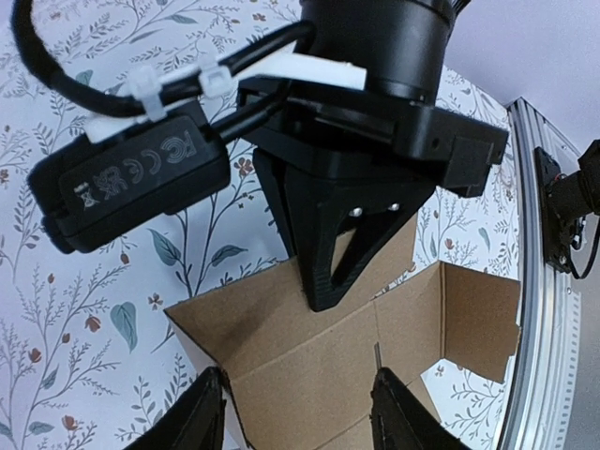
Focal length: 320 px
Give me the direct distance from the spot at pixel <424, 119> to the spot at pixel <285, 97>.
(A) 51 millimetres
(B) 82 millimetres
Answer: (A)
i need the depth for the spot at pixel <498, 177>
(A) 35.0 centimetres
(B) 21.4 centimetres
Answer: (A)
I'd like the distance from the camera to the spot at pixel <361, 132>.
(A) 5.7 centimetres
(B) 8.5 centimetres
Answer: (B)
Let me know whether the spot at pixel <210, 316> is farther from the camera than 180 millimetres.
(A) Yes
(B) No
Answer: (B)
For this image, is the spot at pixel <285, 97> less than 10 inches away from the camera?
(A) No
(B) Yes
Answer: (B)
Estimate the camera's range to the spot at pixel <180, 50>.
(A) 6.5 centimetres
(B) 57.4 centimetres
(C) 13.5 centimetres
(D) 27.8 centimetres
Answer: (D)
